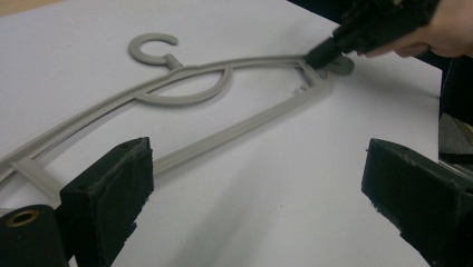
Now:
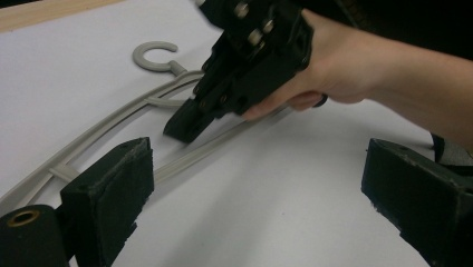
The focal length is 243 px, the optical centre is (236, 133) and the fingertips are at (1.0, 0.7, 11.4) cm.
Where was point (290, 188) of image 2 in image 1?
[290, 183]
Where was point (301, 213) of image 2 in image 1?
[301, 208]
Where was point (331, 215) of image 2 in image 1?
[331, 210]
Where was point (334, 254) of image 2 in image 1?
[334, 250]
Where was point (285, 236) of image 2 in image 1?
[284, 231]
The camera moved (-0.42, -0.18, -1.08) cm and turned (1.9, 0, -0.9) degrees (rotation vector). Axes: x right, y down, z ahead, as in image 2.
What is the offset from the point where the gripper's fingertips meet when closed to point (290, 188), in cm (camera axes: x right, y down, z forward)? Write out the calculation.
In image 1: (290, 183)
Lens distortion: small
Corrected for the turn = (290, 183) rotated by (-1.9, 0, 0.9) degrees = (290, 192)
Disparity in y = 192 - 188 = 4 px, too small to triangulate
Depth ≈ 22.9 cm
Right of the camera = (x - centre x) × depth / focal length = (290 - 236) × 22.9 / 243 = 5.1 cm
Down from the camera = (y - centre y) × depth / focal length = (188 - 133) × 22.9 / 243 = 5.2 cm
Offset = (right, down, depth) - fingertips = (5.1, 5.2, 22.9) - (1.0, 0.7, 11.4) = (4.1, 4.5, 11.5) cm
Is that point where the fingertips would close? no
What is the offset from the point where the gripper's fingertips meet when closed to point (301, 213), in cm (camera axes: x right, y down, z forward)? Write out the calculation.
In image 1: (301, 208)
Lens distortion: small
Corrected for the turn = (301, 208) rotated by (-1.9, 0, 0.9) degrees = (300, 218)
Disparity in y = 218 - 213 = 5 px, too small to triangulate
Depth ≈ 21.5 cm
Right of the camera = (x - centre x) × depth / focal length = (301 - 236) × 21.5 / 243 = 5.8 cm
Down from the camera = (y - centre y) × depth / focal length = (213 - 133) × 21.5 / 243 = 7.1 cm
Offset = (right, down, depth) - fingertips = (5.8, 7.1, 21.5) - (1.0, 0.7, 11.4) = (4.8, 6.4, 10.1) cm
Is that point where the fingertips would close? no
